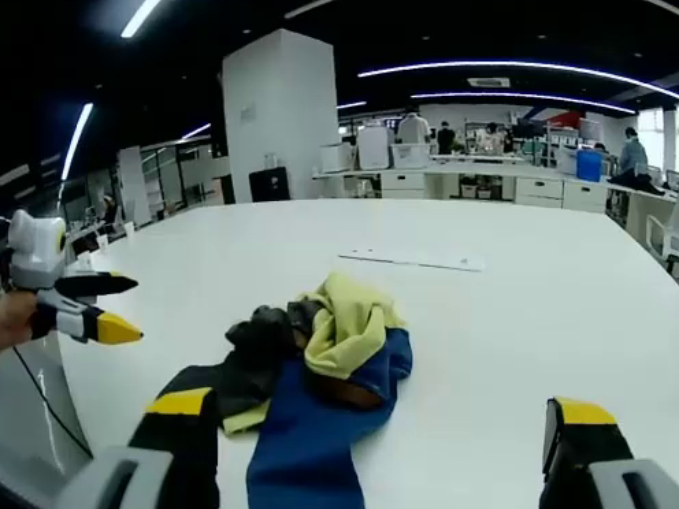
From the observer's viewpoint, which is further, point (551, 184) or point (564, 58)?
point (564, 58)

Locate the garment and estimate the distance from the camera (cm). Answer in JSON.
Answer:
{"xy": [314, 372], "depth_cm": 26.0}

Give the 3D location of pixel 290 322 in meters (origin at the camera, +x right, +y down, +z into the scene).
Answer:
(-0.052, 0.071, 0.297)

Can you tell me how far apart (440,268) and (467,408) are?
311mm

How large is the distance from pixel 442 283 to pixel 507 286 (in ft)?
0.347

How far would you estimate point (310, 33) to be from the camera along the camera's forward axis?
2751 mm

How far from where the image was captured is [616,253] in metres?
0.426

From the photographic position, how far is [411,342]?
315 millimetres

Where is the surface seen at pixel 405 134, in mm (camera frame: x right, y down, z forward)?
(937, -1779, 3913)

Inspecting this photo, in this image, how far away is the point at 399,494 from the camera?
14.8 centimetres

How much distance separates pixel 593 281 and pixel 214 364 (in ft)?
1.962

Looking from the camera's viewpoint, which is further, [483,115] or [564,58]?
[483,115]

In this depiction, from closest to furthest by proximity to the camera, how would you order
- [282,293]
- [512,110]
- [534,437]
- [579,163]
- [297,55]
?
[534,437] < [282,293] < [579,163] < [297,55] < [512,110]

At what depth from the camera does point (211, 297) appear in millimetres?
495

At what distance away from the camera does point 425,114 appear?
5.724 metres

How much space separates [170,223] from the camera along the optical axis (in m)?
1.456

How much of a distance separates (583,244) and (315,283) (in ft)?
2.037

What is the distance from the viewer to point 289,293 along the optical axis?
0.474 meters
